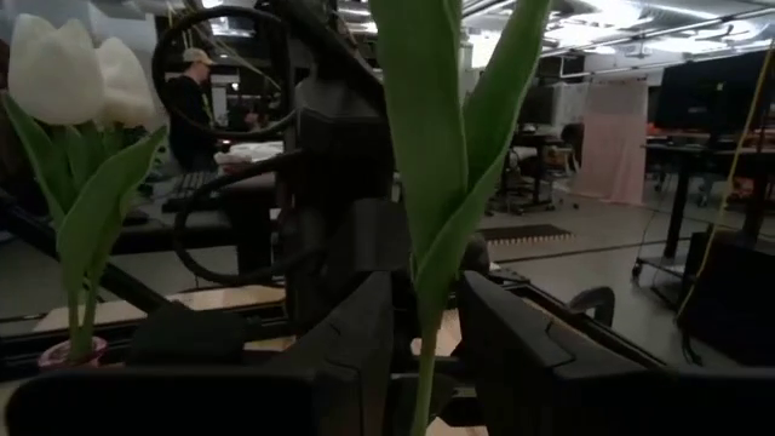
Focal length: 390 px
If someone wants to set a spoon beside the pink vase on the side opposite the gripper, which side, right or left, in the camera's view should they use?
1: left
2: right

1: left

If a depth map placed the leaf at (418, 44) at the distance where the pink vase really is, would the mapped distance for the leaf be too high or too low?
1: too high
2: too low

1: too high

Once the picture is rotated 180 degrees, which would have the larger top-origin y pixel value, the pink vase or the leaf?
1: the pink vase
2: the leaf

2: the leaf

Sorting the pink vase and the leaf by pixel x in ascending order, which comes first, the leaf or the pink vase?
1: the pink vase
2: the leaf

1: the pink vase

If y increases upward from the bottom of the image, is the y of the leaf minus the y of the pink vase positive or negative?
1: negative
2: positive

2: positive

